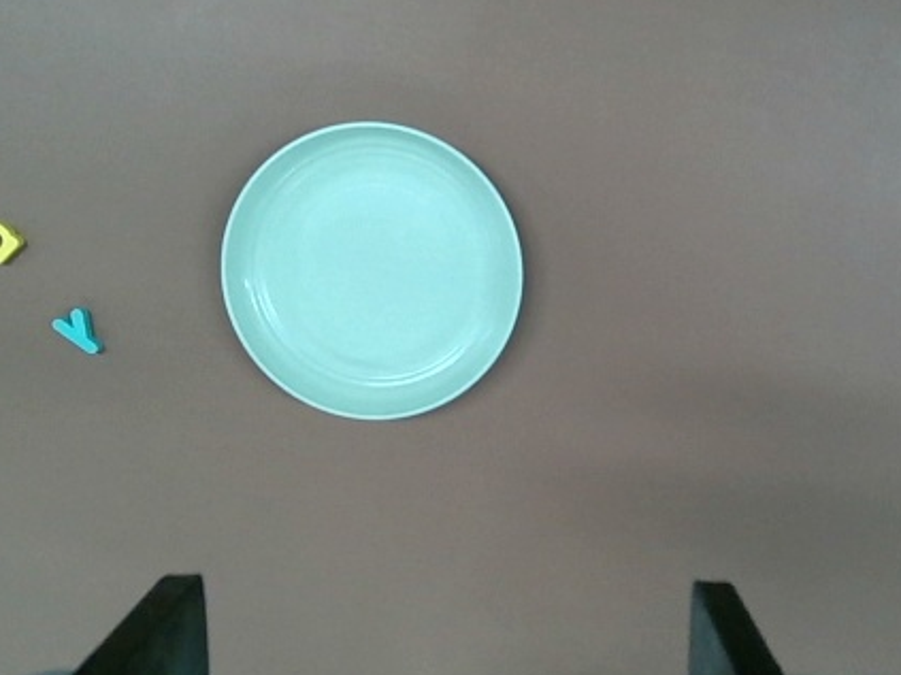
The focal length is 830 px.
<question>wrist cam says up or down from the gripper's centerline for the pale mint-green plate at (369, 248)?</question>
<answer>up</answer>
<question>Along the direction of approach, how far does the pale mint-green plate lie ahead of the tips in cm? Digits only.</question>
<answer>41</answer>
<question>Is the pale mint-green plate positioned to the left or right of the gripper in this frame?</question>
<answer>left</answer>
